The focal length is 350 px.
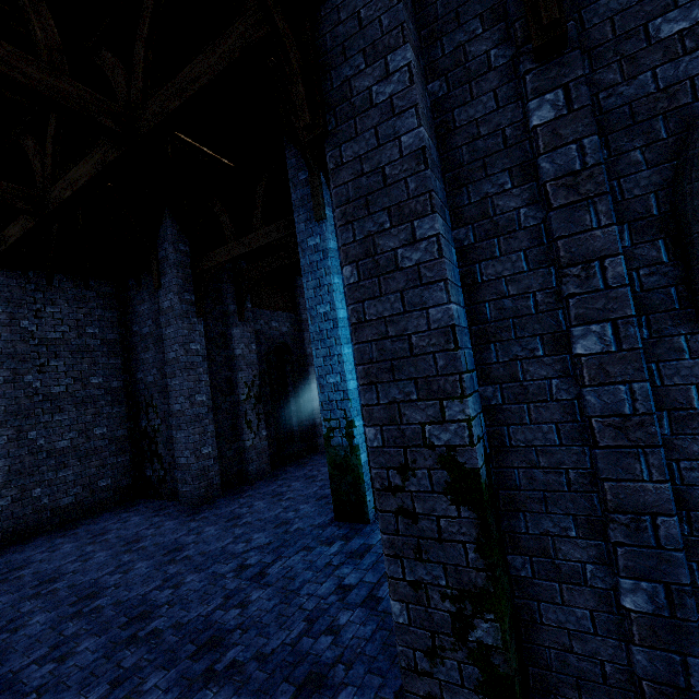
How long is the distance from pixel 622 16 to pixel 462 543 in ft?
14.1

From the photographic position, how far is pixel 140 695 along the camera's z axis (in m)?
3.57

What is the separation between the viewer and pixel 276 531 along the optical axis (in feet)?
23.5

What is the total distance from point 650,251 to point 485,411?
1746 millimetres

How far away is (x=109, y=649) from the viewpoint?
4.33m

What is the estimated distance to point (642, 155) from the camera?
2641 mm

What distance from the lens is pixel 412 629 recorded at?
3.04 meters

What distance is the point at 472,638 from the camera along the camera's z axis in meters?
2.79

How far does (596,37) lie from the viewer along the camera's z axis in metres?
2.78

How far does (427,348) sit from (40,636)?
21.4 feet

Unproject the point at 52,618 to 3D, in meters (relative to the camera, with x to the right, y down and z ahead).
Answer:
(-4.38, 3.98, 5.16)

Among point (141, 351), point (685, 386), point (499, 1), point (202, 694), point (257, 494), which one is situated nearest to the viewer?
point (685, 386)

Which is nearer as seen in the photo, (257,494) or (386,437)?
(386,437)

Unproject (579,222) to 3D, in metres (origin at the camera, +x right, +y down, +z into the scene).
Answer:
(1.83, -1.01, 2.79)

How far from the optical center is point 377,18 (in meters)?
3.19

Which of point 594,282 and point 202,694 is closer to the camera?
point 594,282

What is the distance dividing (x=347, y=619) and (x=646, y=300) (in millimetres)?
4587

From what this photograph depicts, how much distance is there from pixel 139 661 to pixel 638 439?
564 centimetres

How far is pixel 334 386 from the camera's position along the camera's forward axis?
23.7ft

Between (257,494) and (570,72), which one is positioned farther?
(257,494)

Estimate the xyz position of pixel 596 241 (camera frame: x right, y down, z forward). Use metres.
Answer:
(1.93, -0.84, 2.73)

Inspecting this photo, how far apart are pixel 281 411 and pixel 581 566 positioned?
11988 millimetres

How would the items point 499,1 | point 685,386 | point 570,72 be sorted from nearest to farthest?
point 685,386 < point 570,72 < point 499,1
